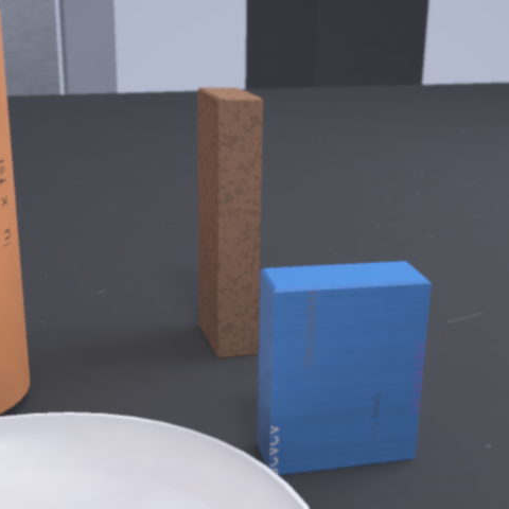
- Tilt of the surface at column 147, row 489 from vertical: 90 deg
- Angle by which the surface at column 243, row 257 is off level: 90 deg
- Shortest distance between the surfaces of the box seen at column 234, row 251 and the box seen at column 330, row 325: 63 mm
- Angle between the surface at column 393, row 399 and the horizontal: 90 deg
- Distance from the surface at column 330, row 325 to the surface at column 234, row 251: 83 mm
